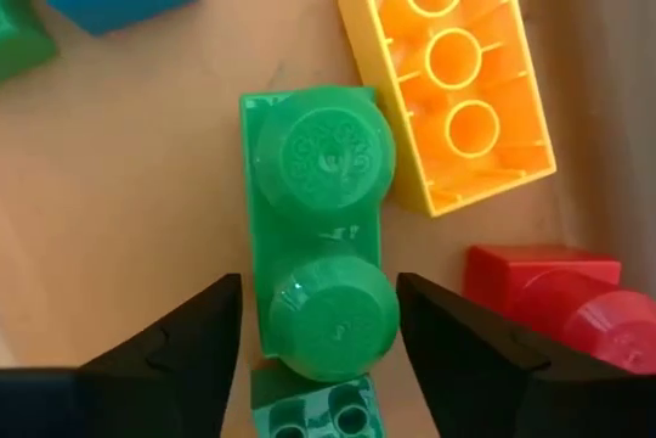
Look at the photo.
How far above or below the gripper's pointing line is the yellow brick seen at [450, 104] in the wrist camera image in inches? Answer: Up 1.9 inches
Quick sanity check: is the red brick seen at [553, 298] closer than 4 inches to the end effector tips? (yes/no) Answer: Yes
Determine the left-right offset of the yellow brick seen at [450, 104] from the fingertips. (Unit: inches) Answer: Right 1.2 inches
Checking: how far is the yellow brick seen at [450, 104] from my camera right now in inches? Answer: 3.7 inches
